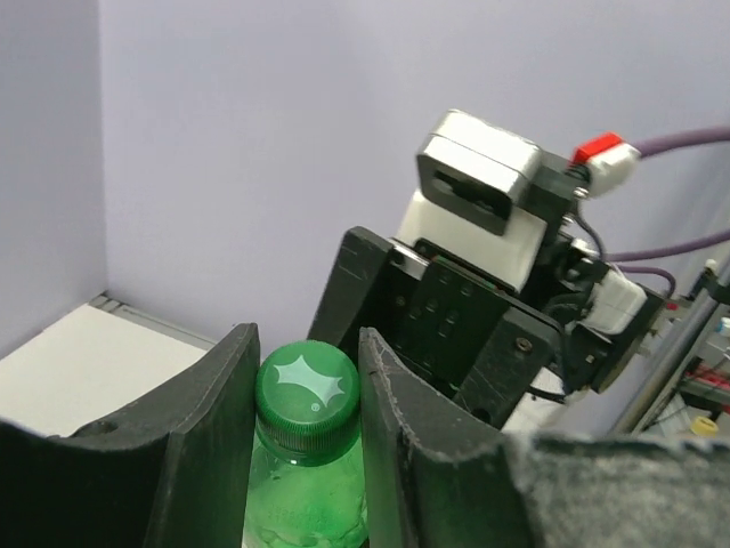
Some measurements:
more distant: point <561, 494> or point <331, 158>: point <331, 158>
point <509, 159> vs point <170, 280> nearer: point <509, 159>
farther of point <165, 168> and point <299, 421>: point <165, 168>
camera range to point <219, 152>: 85.1 centimeters
